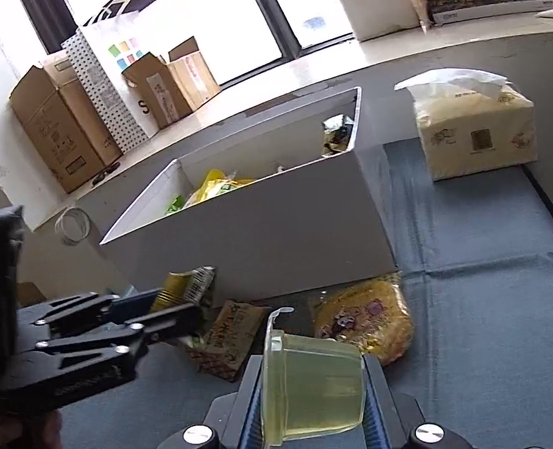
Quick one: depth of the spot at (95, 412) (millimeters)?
The depth is 325 mm.
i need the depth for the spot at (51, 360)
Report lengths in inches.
I'd estimate 6.2 in.
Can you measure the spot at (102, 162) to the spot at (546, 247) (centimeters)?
My estimate is 100.3 cm.
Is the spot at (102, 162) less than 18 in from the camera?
no
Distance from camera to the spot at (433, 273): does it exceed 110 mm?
yes
